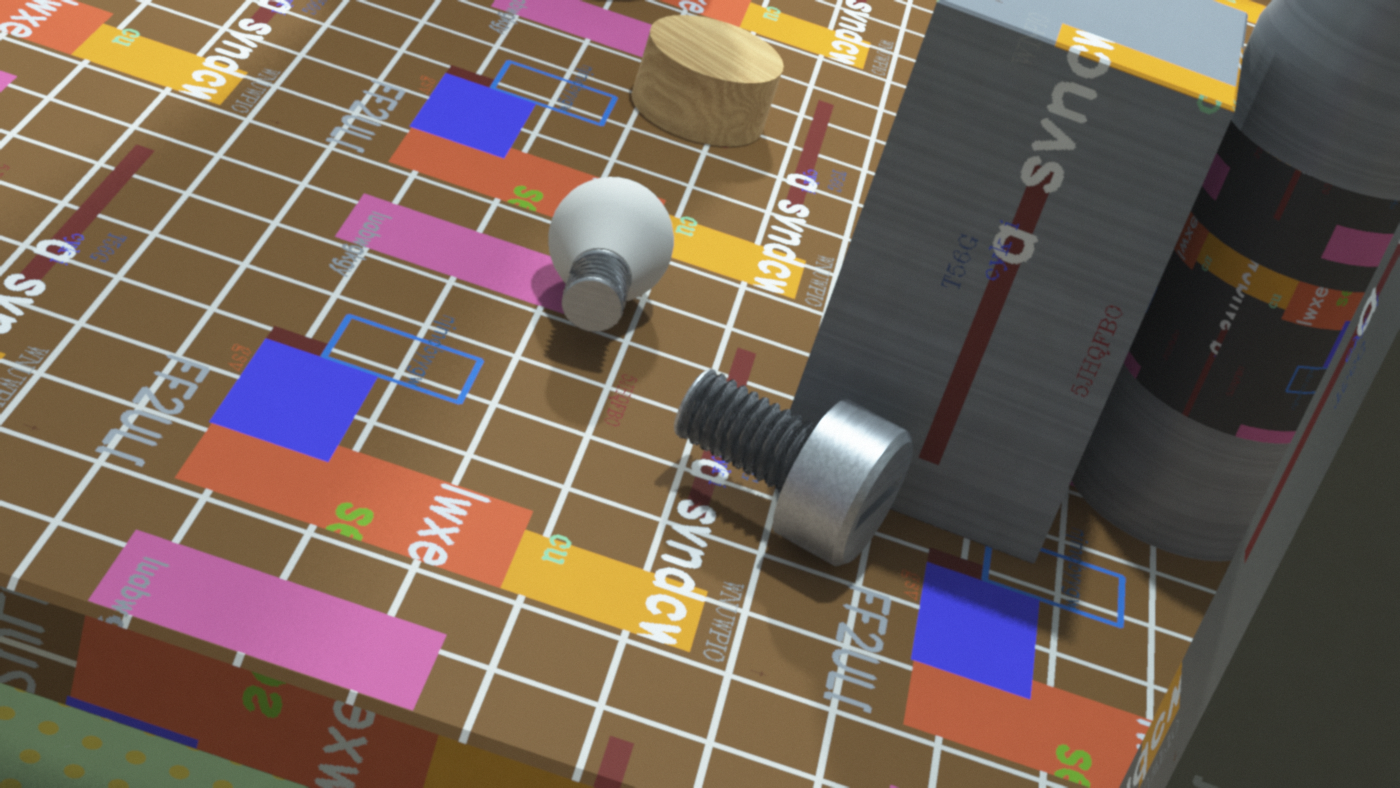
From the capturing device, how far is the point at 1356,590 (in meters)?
0.48

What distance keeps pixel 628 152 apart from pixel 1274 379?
230 millimetres

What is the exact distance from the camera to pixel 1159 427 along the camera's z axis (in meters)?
0.65

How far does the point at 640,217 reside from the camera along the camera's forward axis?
0.67 meters

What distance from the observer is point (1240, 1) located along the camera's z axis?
104.1 cm

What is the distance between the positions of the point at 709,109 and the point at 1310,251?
0.23 m

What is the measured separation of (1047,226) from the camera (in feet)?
1.94

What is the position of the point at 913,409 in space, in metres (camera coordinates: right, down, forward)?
(0.054, 0.004, 0.624)

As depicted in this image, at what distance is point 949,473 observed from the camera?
0.63 metres

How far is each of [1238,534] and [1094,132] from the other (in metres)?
0.14

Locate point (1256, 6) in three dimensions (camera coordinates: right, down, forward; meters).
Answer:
(0.236, -0.165, 1.041)

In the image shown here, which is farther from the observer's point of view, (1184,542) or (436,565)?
(1184,542)

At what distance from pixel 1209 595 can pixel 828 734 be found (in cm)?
14.3

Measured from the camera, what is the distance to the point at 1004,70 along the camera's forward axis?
0.57m

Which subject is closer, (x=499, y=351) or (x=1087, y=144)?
(x=1087, y=144)

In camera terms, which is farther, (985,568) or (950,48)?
(985,568)

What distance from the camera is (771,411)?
612 millimetres
